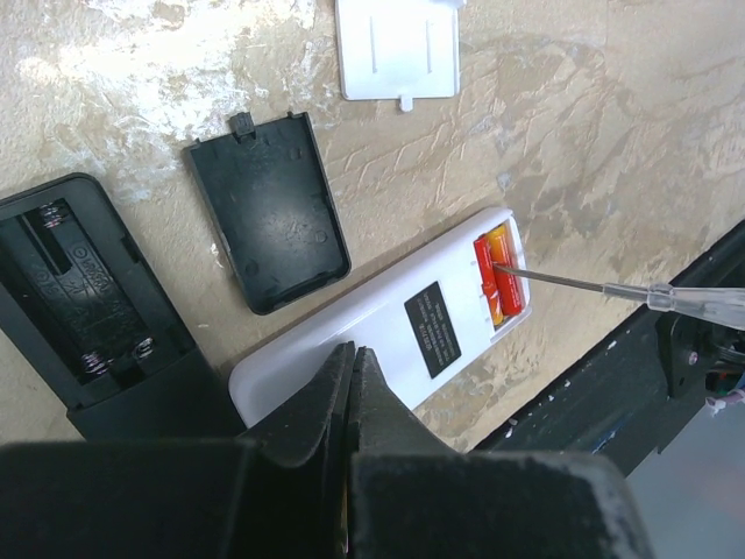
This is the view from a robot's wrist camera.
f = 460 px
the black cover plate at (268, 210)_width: 3.9 cm.
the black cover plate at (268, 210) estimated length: 6.1 cm.
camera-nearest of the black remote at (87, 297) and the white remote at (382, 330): The black remote.
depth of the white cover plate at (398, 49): 15.8 cm.
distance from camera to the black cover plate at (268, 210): 14.4 cm.
